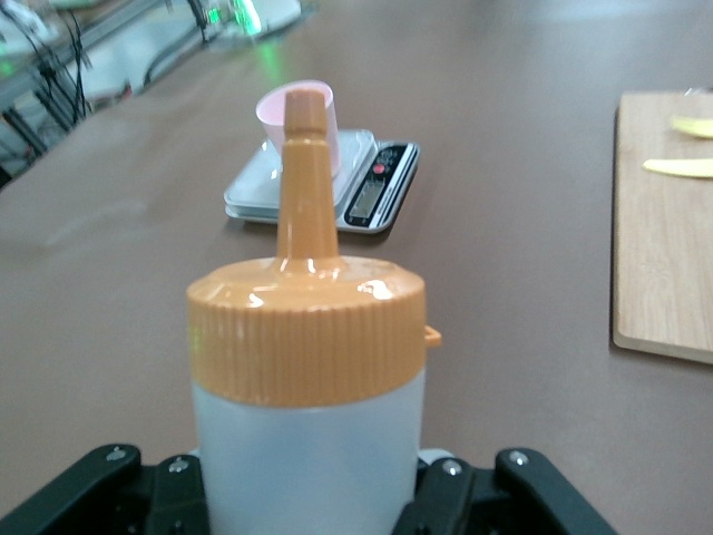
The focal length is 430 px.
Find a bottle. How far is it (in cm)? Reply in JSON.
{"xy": [310, 337], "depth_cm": 7.3}
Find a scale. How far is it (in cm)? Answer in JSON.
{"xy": [370, 186], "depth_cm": 46.7}
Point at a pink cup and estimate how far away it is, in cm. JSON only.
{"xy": [271, 106], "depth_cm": 42.9}
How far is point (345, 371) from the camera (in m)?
0.075
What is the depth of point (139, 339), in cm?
42.2
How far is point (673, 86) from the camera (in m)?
0.502
